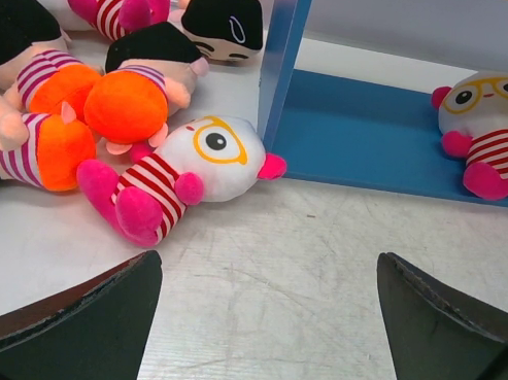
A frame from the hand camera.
### Does the end effector have to travel left to line up with the peach-headed toy at pixel (37, 151)? Answer yes or no.
Yes

### Camera-to-peach-headed toy at pixel (37, 151) range? I need it in cm.
Around 37.0cm.

